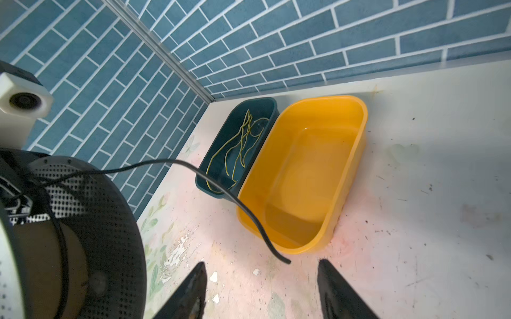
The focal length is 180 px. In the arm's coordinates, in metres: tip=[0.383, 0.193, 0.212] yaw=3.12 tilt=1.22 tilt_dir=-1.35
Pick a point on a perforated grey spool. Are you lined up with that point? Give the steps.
Perforated grey spool: at (98, 216)
Spot straight below the gripper: (345, 299)
Offset right in the image ≈ -0.130 m
Offset up in the image ≈ 0.045 m
Image right, in the arm's axes = (cos(yaw), sin(yaw)) = (cos(3.12), sin(3.12)) = (-1.000, 0.022)
Image up, in the arm's axes = (-sin(yaw), cos(yaw)) = (-0.022, -1.000)
Move = offset right * image right + offset up * image up = -0.130 * (-1.000, 0.022) + 0.045 * (-0.022, -1.000) = (0.129, -0.048) m
New position = tip + move = (0.383, 0.193) + (0.129, -0.048) = (0.512, 0.145) m
Length of the move = sqrt(0.129^2 + (-0.048)^2) = 0.138 m
Lined up (within 0.02 m)? 0.138 >= 0.02, so no
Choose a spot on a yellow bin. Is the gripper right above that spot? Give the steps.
Yellow bin: at (300, 177)
Spot straight below the gripper: (345, 299)
Offset right in the image ≈ -0.026 m
Offset up in the image ≈ 0.177 m
Image right, in the arm's axes = (cos(yaw), sin(yaw)) = (cos(3.12), sin(3.12)) = (-1.000, 0.022)
Image up, in the arm's axes = (-sin(yaw), cos(yaw)) = (-0.022, -1.000)
Move = offset right * image right + offset up * image up = -0.026 * (-1.000, 0.022) + 0.177 * (-0.022, -1.000) = (0.022, -0.178) m
New position = tip + move = (0.383, 0.193) + (0.022, -0.178) = (0.405, 0.015) m
Length of the move = sqrt(0.022^2 + (-0.178)^2) = 0.179 m
Lined up (within 0.02 m)? 0.179 >= 0.02, so no
